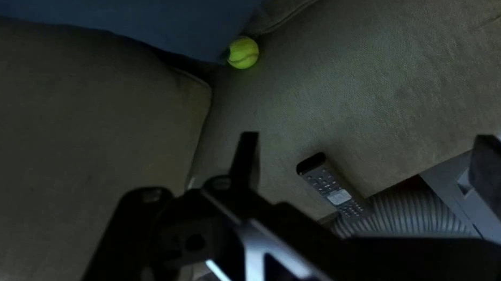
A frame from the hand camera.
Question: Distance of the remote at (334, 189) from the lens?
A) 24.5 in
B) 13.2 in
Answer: A

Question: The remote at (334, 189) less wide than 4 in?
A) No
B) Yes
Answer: B

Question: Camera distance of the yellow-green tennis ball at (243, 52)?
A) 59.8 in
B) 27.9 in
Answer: B

